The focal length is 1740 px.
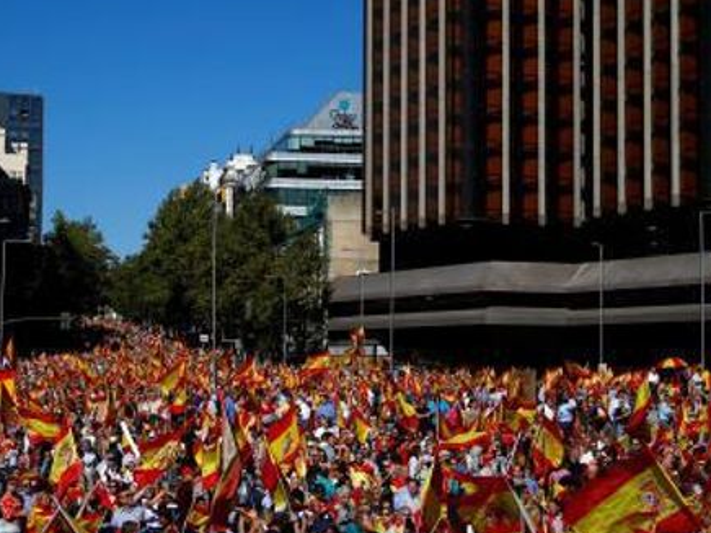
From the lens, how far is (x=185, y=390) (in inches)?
1834

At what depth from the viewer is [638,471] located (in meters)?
13.0

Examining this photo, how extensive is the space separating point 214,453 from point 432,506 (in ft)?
21.7

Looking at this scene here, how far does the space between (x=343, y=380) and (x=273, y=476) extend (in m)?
31.7

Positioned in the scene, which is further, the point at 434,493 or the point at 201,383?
the point at 201,383

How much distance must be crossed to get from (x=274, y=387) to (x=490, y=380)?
19.6ft

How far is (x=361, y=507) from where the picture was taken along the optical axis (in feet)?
66.2

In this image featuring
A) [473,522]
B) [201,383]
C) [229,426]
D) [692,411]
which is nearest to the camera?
[473,522]

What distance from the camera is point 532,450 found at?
2580 centimetres

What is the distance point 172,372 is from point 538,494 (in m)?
21.7

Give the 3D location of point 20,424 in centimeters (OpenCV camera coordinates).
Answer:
(-645, 304, 3338)

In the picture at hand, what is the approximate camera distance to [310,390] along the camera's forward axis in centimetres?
4586

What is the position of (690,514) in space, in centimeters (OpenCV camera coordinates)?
(252, 187, 1311)

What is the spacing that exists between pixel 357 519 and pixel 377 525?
1.37 feet

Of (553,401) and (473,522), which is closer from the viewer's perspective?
(473,522)

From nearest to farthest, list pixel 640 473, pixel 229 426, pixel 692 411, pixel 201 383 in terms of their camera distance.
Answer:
pixel 640 473 < pixel 229 426 < pixel 692 411 < pixel 201 383

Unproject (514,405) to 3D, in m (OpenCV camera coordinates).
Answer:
(2.86, 2.49, 31.29)

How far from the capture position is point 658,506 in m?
13.0

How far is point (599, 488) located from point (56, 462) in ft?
40.5

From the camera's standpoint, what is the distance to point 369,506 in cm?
2077

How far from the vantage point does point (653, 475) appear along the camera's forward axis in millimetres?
12932

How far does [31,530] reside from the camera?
57.6 feet

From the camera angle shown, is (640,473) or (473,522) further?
(473,522)
